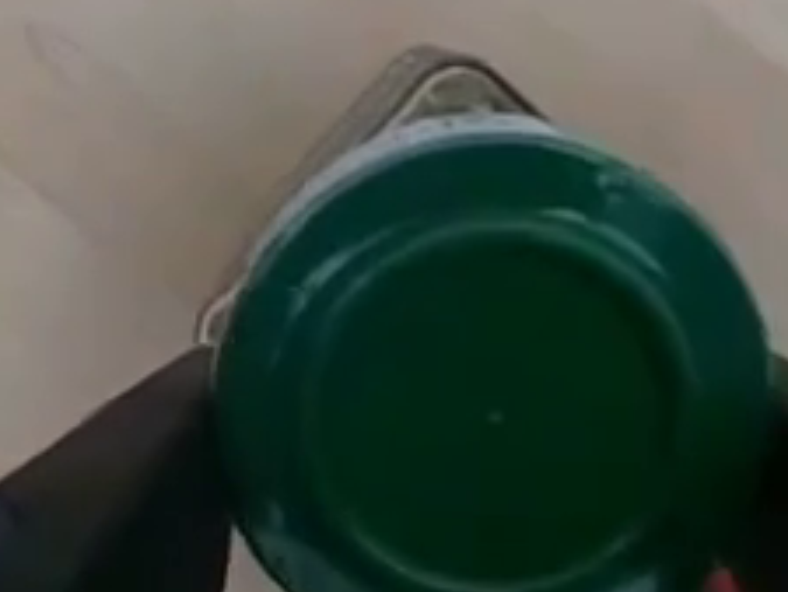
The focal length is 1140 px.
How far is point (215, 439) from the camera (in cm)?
8.9
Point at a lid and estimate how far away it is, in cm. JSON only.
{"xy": [488, 369], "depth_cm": 8.6}
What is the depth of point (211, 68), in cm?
19.1
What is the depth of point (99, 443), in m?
0.081
